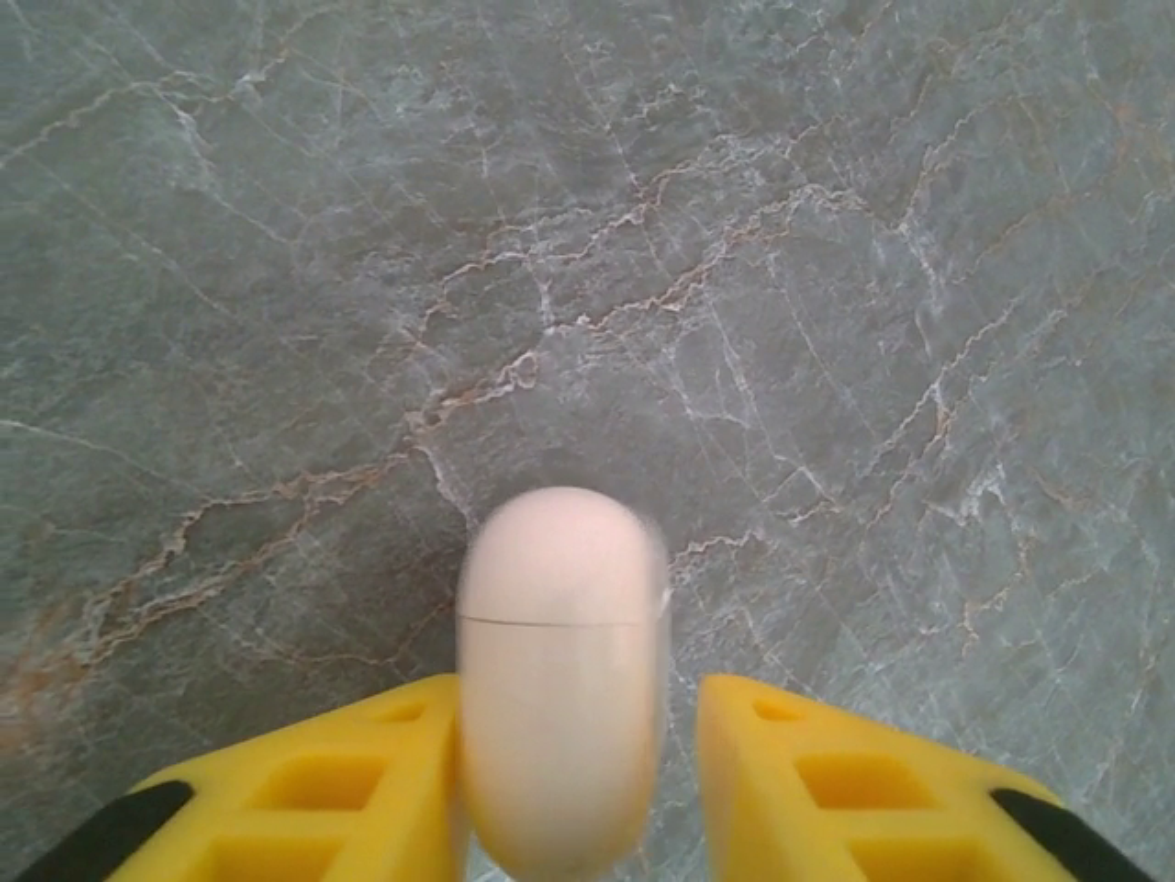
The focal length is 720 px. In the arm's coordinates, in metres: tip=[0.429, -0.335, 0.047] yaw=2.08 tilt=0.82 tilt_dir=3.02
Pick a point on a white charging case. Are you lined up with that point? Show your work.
White charging case: pixel (560, 682)
Going straight down, the gripper lands at: (587, 710)
Offset right in the picture ≈ -0.010 m
Offset up in the picture ≈ 0.006 m
Picture right, in the arm's axes = (cos(yaw), sin(yaw)) = (cos(2.08), sin(2.08)) = (-0.487, 0.873)
Picture up, in the arm's axes = (-sin(yaw), cos(yaw)) = (-0.873, -0.487)
Move = offset right * picture right + offset up * picture up = -0.010 * (-0.487, 0.873) + 0.006 * (-0.873, -0.487) = (0.000, -0.012) m
New position = tip + move = (0.429, -0.335) + (0.000, -0.012) = (0.429, -0.347) m
Length of the move = sqrt(0.000^2 + (-0.012)^2) = 0.012 m
Lined up (within 0.02 m)? 0.012 < 0.02, so yes
